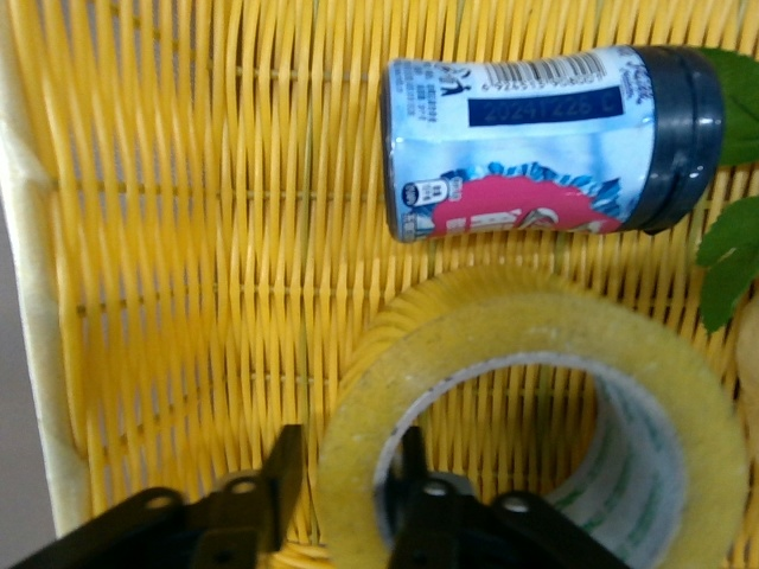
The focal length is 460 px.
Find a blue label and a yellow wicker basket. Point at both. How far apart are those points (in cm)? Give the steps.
Blue label: pixel (601, 103), depth ≈ 10.5 cm
Yellow wicker basket: pixel (209, 260), depth ≈ 15.7 cm
Offset in the image plane ≈ 11.5 cm
Depth offset = 15.7 - 10.5 = 5.2 cm
Total distance = √(offset in the image plane² + depth offset²) = √(11.5² + 5.2²) = 12.6 cm
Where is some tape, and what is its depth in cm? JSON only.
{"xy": [657, 488], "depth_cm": 13.4}
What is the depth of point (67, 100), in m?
0.110
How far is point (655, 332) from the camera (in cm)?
11.1
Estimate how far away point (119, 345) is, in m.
0.130
